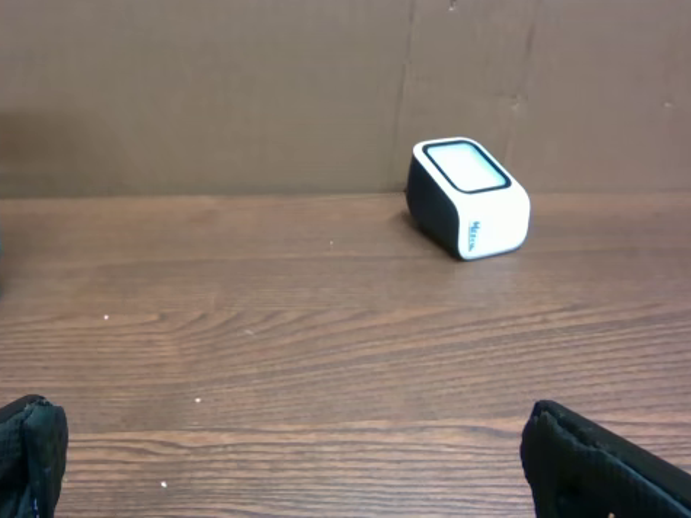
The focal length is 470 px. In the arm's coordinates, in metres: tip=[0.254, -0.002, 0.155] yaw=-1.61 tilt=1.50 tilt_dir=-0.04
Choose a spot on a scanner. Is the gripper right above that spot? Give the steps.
Scanner: at (469, 198)
Going straight down, the gripper lands: below the picture
Offset right in the picture ~ 0.179 m
Offset up in the picture ~ 0.362 m
Picture right, in the arm's axes = (cos(yaw), sin(yaw)) = (cos(-1.61), sin(-1.61)) = (-0.039, -0.999)
Picture up, in the arm's axes = (-sin(yaw), cos(yaw)) = (0.999, -0.039)
Move = offset right * picture right + offset up * picture up = 0.179 * (-0.039, -0.999) + 0.362 * (0.999, -0.039) = (0.355, -0.193) m
Goal = tip + move = (0.254, -0.002) + (0.355, -0.193) = (0.609, -0.195) m
Length of the move = sqrt(0.355**2 + (-0.193)**2) = 0.404 m
Lined up (within 0.02 m)? 0.404 >= 0.02, so no
